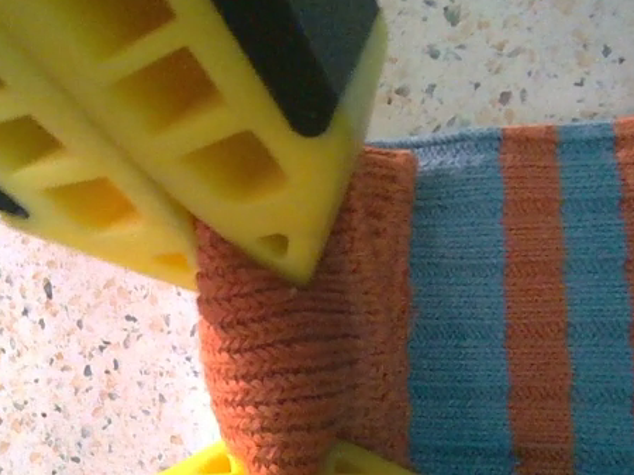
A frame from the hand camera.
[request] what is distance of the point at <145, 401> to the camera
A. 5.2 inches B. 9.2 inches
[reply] A. 5.2 inches
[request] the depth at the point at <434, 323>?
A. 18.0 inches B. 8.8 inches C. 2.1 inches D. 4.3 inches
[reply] D. 4.3 inches
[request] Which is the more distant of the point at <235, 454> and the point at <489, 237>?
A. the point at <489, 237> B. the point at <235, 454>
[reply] A. the point at <489, 237>
